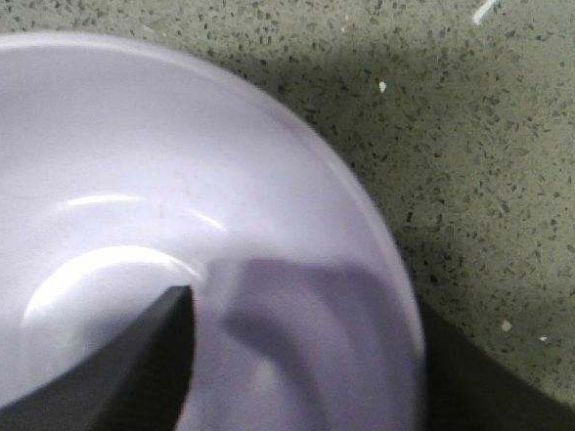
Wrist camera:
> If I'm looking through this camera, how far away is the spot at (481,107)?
Looks like 6.3 inches.
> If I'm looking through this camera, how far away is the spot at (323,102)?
Looks like 6.1 inches.
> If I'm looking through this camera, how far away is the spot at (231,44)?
Looks like 6.0 inches.
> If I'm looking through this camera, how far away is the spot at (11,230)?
Looks like 4.8 inches.
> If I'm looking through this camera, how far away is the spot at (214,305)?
Looks like 5.3 inches.
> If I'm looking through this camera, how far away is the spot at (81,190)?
Looks like 4.8 inches.
